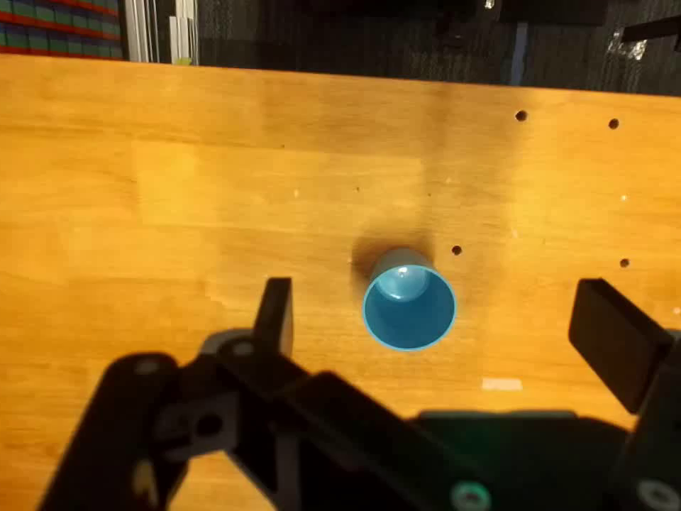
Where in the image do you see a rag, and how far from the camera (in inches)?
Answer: Not in view.
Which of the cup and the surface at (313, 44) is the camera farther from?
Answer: surface at (313, 44)
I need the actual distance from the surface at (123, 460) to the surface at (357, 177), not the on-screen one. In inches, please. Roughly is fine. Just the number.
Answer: 17
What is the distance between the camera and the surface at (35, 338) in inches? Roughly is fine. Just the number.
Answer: 22
